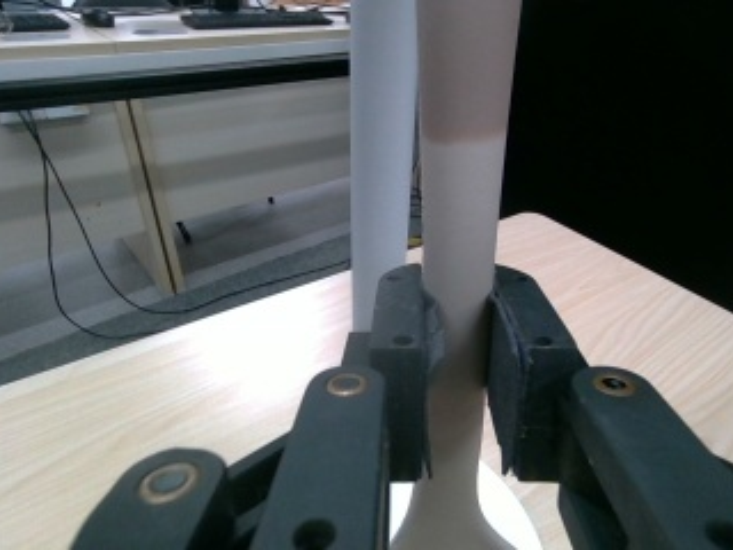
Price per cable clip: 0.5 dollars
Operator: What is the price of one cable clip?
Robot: 0.5 dollars
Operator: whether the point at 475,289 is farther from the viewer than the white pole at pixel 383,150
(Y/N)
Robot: N
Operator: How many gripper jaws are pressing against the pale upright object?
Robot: Two
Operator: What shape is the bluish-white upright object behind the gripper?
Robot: It is a tall, straight cylinder.
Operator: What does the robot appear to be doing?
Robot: It seems to be gripping an upright, pale post-like object between its jaws.
